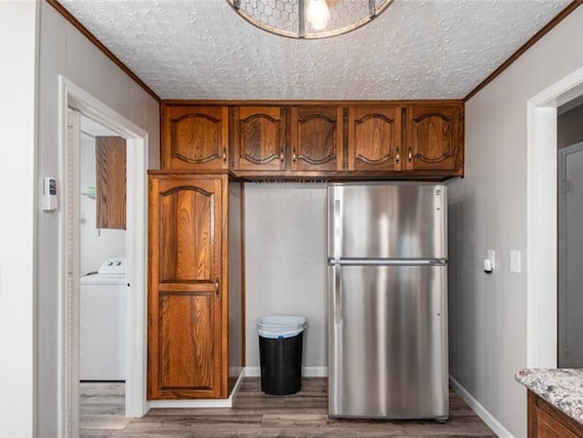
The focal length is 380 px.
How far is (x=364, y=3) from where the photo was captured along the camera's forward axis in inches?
48.6

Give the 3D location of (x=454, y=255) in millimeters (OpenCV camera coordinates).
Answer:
(1393, 315, 3208)

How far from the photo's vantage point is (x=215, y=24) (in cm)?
194

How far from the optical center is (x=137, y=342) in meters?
2.76

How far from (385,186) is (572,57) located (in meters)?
1.21

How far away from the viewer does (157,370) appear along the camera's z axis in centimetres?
282

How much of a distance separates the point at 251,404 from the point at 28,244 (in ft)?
6.67

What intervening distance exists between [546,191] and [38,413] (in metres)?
2.72

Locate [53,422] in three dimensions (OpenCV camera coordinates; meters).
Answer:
(-1.10, 0.94, 1.81)

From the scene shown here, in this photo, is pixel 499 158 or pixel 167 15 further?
pixel 499 158

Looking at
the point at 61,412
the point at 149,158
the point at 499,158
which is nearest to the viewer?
the point at 61,412

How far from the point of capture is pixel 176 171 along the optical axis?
2.80 m

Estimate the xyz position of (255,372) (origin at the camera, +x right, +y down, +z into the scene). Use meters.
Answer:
(-0.33, 1.42, 3.53)

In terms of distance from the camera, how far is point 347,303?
2.62 m

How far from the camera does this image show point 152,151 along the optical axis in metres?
2.98

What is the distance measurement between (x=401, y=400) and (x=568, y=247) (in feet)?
5.83

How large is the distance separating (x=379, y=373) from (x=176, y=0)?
2.50 meters

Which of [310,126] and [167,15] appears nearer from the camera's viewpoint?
[167,15]

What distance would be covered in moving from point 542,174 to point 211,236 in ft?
7.05

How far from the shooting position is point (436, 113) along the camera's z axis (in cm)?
305

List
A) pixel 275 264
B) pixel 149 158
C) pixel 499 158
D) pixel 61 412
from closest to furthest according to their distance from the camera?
pixel 61 412 < pixel 499 158 < pixel 149 158 < pixel 275 264

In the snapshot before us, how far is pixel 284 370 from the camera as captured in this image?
3.10m

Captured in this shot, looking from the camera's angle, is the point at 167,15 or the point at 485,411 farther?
the point at 485,411
